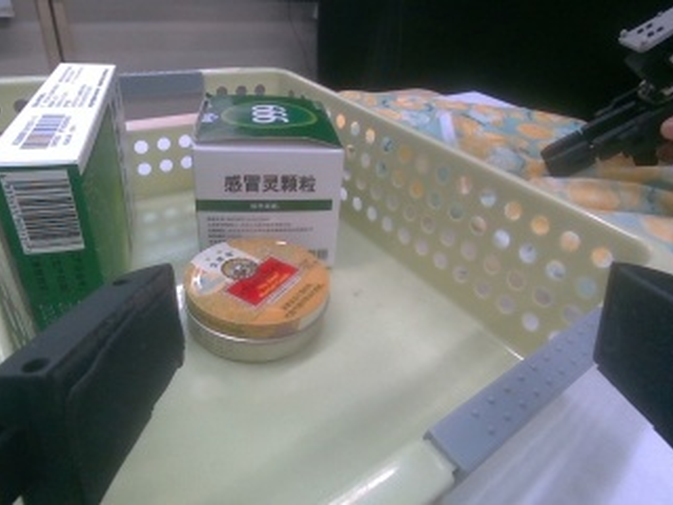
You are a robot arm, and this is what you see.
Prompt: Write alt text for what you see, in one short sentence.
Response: Black gripper jaws reach over a pale green basket holding boxes and a round tin.

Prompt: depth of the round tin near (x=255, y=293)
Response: 0.21 metres

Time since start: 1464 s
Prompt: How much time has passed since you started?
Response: 1464 s

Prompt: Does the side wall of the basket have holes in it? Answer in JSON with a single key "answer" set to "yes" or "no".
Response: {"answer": "yes"}

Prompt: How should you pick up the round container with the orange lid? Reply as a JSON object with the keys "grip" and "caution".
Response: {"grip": "close the jaws on opposite sides of its round metal rim", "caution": "keep it level and avoid twisting or prying the lid"}

